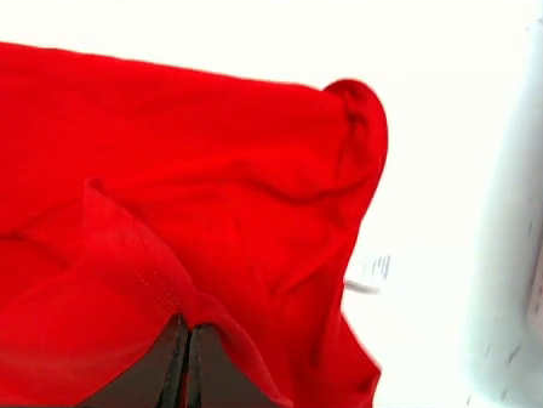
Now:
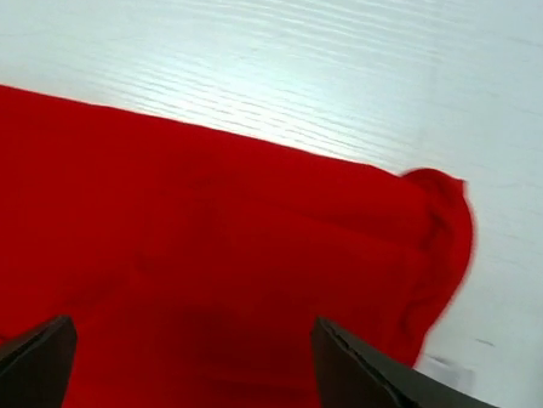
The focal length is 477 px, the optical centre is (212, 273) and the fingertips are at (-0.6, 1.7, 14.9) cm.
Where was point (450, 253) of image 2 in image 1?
[368, 140]
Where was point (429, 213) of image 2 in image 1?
[348, 115]
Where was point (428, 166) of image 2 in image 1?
[344, 78]
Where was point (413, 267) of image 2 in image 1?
[339, 161]
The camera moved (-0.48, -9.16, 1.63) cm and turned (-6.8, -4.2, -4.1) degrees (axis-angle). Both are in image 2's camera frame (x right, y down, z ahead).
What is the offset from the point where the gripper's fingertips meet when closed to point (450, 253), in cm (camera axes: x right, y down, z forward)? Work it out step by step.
Match in image 1: (368, 140)
Lens distortion: small
Corrected for the turn = (368, 140) rotated by (6.8, 4.2, 4.1) degrees = (427, 86)
Parallax in y = 86 − 253 = -167 px
Pixels from centre = 86 − 273 = -187 px
Depth = (focal length × move down − pixels from centre × move ahead) / parallax = (477 × (-9.16) − (-187) × 1.63) / (-167) = (-4369.32 − (-304.81)) / (-167) = -4064.51 / (-167) = 24.3 cm
Right of the camera = (x − centre x) × depth / focal length = (450 − 212) × 24.3 / 477 = 12.1 cm
Down from the camera = (y − centre y) × depth / focal length = (253 − 273) × 24.3 / 477 = -1.0 cm
From the fingertips = (right, down, depth) − fingertips = (12.1, -1.0, 24.3) − (-0.6, 1.7, 14.9) = (12.7, -2.7, 9.4) cm
Between the fingers? no
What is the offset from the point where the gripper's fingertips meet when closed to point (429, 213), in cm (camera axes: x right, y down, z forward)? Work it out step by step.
Match in image 1: (348, 115)
Lens distortion: small
Corrected for the turn = (348, 115) rotated by (6.8, 4.2, 4.1) degrees = (408, 57)
Parallax in y = 57 − 213 = -156 px
Pixels from centre = 57 − 273 = -216 px
Depth = (focal length × move down − pixels from centre × move ahead) / parallax = (477 × (-9.16) − (-216) × 1.63) / (-156) = (-4369.32 − (-352.08)) / (-156) = -4017.24 / (-156) = 25.8 cm
Right of the camera ≈ 11.9 cm
Down from the camera ≈ -3.3 cm
From the fingertips = (right, down, depth) − fingertips = (11.9, -3.3, 25.8) − (-0.6, 1.7, 14.9) = (12.5, -5.0, 10.9) cm
Between the fingers? no
